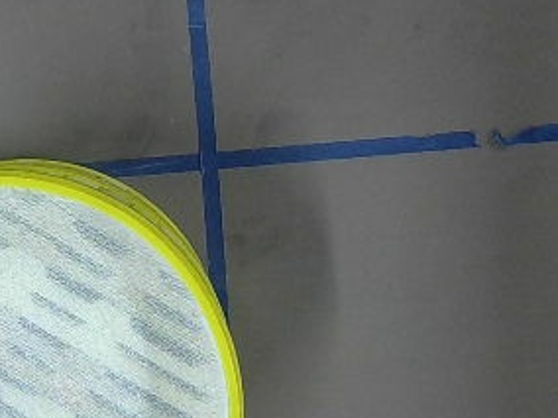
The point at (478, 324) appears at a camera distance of 0.551 meters.
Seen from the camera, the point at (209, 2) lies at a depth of 0.512 meters.
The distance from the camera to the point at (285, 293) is 0.535 meters.
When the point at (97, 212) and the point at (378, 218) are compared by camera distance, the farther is the point at (378, 218).
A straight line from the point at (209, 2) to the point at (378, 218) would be 0.157 meters long.
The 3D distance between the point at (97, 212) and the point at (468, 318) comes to 0.240 meters.
